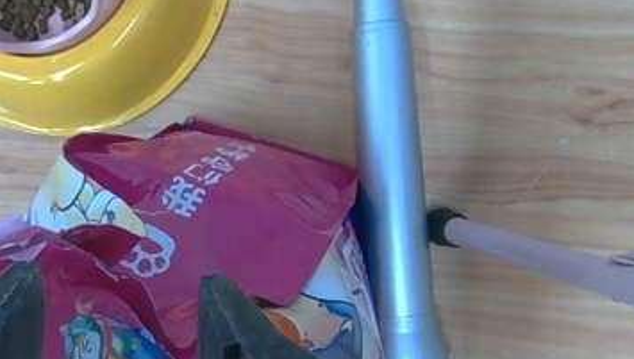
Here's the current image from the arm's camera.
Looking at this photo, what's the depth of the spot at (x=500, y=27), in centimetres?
approx. 43.4 cm

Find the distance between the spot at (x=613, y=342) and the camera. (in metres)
approx. 0.429 m

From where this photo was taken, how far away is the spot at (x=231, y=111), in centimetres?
approx. 45.0 cm

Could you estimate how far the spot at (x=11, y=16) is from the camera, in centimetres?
approx. 43.2 cm

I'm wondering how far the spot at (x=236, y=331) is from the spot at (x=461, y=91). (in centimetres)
approx. 34.7 cm

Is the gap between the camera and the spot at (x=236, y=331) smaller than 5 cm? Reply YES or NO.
NO

